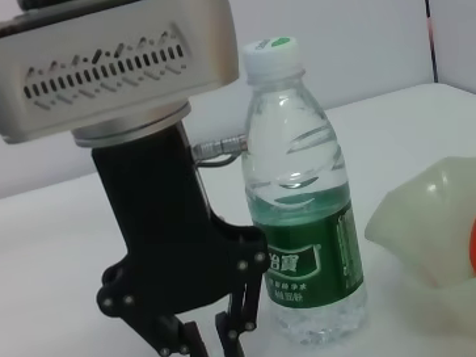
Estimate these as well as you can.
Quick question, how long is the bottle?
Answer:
17.9 cm end to end.
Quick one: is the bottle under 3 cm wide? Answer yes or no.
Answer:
no
